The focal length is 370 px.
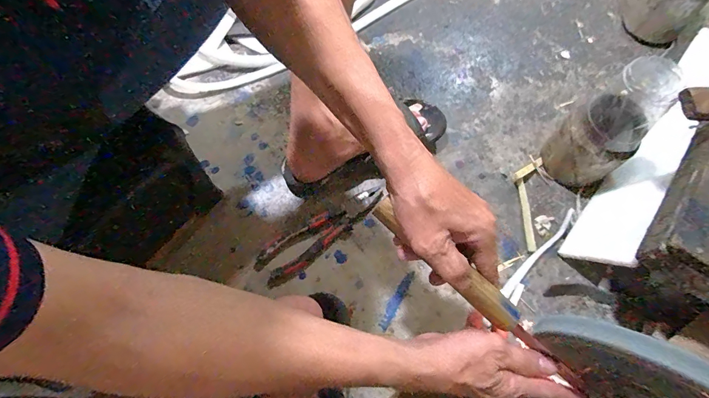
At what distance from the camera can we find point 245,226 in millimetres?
561

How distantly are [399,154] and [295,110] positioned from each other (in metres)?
0.26

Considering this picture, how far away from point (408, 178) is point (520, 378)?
8.07 inches

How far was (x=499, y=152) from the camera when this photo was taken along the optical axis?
60.6 cm

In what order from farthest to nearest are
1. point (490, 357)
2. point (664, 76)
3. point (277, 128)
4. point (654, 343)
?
point (277, 128), point (664, 76), point (490, 357), point (654, 343)

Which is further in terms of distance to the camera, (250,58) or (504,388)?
(250,58)

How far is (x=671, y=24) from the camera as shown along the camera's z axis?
63.8cm

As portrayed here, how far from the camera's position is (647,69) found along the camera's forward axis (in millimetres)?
429

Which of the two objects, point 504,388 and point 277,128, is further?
point 277,128

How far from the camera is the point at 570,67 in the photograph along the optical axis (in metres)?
0.67

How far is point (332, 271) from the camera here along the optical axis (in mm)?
530

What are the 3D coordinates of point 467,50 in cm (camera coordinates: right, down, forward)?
(21.4, -28.2, 69.7)

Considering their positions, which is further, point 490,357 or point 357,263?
point 357,263

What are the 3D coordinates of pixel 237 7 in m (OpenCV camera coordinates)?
(-0.091, -0.149, 0.294)

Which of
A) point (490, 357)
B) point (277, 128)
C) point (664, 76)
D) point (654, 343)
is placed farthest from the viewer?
point (277, 128)

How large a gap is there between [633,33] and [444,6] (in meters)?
0.37

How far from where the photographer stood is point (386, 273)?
0.53 meters

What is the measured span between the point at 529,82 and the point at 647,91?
0.831 feet

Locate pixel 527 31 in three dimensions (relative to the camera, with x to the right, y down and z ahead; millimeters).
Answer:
(334, -324, 708)

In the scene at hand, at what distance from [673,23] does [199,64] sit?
2.757ft

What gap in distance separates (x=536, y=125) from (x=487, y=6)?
0.971ft

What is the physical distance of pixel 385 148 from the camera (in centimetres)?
28.2

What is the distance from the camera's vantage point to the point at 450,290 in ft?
1.69
